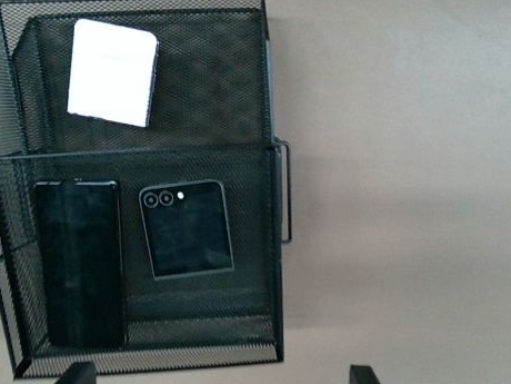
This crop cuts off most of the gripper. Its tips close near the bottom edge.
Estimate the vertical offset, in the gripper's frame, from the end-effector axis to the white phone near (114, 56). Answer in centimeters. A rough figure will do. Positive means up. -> 19
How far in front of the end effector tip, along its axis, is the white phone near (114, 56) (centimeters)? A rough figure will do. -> 30
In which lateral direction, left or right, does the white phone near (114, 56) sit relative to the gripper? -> left
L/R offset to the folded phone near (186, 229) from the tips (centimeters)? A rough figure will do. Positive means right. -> -7
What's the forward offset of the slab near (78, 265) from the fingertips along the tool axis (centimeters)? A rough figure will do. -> 28
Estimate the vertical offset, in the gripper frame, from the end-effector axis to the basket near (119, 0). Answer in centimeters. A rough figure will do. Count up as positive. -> 24
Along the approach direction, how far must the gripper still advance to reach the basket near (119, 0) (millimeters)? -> 273
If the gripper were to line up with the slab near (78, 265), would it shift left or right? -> left
